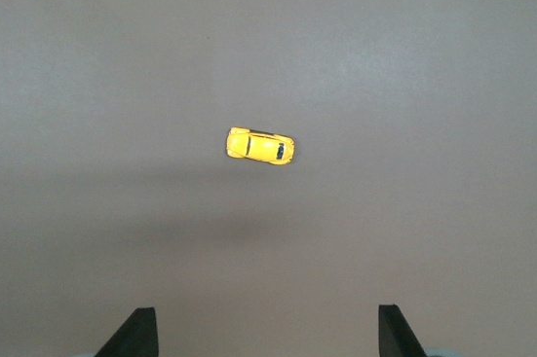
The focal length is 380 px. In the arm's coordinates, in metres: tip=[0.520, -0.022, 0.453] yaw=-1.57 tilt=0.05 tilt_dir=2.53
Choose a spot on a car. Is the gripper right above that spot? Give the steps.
Car: at (260, 146)
Where the gripper would land: (292, 167)
Gap right in the picture ~ -0.047 m
Gap up in the picture ~ 0.038 m
Picture right, in the arm's axes = (cos(yaw), sin(yaw)) = (cos(-1.57), sin(-1.57)) = (0.001, -1.000)
Picture up, in the arm's axes = (-sin(yaw), cos(yaw)) = (1.000, 0.001)
Move = gap right * picture right + gap up * picture up = -0.047 * (0.001, -1.000) + 0.038 * (1.000, 0.001) = (0.038, 0.047) m
Goal = tip + move = (0.520, -0.022) + (0.038, 0.047) = (0.558, 0.025) m
Length of the move = sqrt(0.038**2 + 0.047**2) = 0.060 m
Lined up (within 0.02 m)? 0.060 >= 0.02, so no
